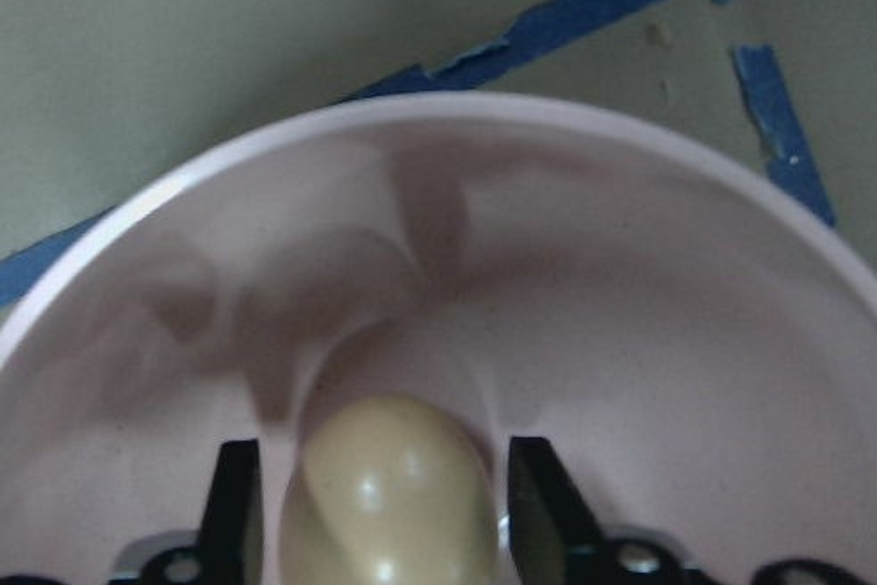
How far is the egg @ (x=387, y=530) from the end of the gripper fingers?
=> About 0.016 m
